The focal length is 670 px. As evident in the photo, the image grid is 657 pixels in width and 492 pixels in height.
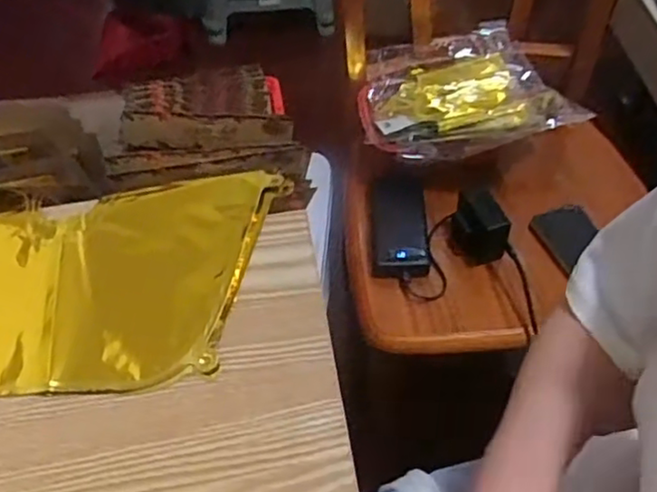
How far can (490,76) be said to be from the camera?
3.398 ft

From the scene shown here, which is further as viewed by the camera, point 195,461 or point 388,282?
point 388,282

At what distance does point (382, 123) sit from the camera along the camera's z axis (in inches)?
37.63

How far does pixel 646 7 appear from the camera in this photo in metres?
1.920

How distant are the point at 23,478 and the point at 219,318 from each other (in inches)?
5.90

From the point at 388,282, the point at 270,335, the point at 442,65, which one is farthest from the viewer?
the point at 442,65

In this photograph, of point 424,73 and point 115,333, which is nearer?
point 115,333

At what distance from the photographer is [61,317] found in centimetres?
45.5

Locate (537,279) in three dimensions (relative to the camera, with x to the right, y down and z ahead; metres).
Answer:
(0.321, 0.052, 1.028)

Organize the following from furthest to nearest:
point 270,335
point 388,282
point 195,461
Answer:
point 388,282
point 270,335
point 195,461

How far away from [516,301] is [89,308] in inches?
23.42

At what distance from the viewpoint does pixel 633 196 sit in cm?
110.1

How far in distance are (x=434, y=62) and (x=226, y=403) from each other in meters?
0.763

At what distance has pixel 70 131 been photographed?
2.400ft

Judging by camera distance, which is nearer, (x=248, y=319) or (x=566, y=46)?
(x=248, y=319)

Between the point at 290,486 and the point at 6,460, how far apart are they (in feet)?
0.566

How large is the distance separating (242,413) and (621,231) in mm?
265

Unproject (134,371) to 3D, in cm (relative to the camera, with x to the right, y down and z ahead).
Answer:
(-12.5, 8.1, 43.2)

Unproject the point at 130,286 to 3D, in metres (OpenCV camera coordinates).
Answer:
(-0.138, 0.028, 0.470)

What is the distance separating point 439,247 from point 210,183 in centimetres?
47.2

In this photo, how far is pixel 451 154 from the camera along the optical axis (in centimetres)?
92.0

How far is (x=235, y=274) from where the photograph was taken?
48.0cm

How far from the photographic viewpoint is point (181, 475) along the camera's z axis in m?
0.396
